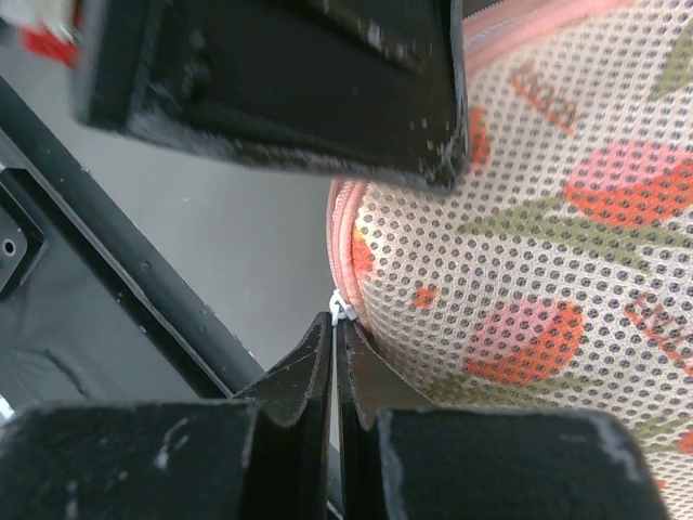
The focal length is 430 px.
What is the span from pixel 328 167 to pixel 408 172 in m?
0.027

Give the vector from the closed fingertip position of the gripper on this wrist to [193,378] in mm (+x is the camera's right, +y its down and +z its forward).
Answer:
(-80, 43, 81)

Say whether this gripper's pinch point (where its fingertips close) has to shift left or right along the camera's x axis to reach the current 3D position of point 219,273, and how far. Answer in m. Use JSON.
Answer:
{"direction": "left", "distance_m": 0.061}

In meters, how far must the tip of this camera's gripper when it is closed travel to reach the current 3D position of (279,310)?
0.066

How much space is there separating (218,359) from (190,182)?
0.094m

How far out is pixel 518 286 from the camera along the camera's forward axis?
0.112 meters

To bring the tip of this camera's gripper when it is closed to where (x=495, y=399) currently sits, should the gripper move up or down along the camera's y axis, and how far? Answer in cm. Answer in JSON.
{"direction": "down", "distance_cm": 1.8}

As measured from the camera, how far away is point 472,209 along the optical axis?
4.44 inches

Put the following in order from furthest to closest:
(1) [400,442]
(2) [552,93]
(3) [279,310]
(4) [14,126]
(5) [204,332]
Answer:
(4) [14,126], (5) [204,332], (3) [279,310], (2) [552,93], (1) [400,442]

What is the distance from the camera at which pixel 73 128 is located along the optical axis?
22.8cm

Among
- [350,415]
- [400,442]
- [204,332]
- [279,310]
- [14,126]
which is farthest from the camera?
[14,126]

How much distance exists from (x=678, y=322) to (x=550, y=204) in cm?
4.3

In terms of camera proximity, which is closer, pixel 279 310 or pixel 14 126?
pixel 279 310

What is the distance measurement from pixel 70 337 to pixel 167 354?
2.58 inches

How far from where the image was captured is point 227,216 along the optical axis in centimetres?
20.9

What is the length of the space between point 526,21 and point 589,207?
0.053 m

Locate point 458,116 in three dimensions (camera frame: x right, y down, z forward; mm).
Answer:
(26, -34, 99)

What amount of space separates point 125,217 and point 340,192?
0.531 ft

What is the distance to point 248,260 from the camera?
0.209 metres

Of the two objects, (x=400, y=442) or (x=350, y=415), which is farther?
(x=350, y=415)

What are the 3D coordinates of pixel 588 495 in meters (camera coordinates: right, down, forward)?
(0.017, 0.016, 0.030)

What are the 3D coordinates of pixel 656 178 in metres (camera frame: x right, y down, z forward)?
(0.076, -0.021, 0.102)

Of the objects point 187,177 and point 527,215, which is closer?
point 527,215

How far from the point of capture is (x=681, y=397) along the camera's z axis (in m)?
0.110

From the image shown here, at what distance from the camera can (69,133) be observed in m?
0.229

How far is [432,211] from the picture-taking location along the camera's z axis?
0.379 feet

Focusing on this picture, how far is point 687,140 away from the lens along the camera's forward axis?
0.101m
